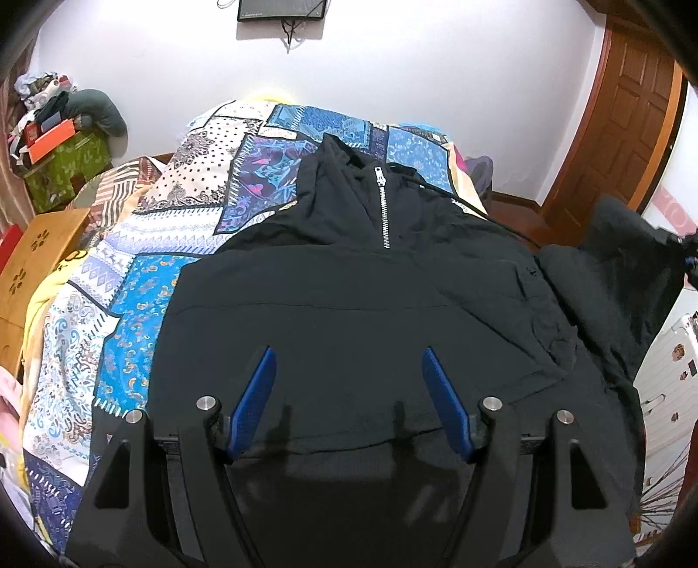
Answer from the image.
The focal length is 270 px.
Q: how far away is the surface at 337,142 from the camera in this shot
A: about 43.3 cm
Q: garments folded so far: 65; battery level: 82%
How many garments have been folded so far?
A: 65 garments
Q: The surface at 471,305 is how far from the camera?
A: about 24.0 cm
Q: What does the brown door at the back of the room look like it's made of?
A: It looks like it's made of wood.
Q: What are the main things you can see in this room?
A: I can see a dark jacket spread on a bed with a patchwork quilt, a brown door, a pale wall, a green container with things piled on it, and a black gripper with blue pads.
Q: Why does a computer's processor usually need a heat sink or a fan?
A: It gives off heat as it works, and the heat sink or fan carries that heat away so it doesn't overheat.
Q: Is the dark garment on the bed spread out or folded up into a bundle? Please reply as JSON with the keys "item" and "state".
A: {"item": "dark garment", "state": "spread out"}
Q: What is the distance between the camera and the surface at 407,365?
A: about 20.2 cm
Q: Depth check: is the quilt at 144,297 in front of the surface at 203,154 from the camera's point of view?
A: yep
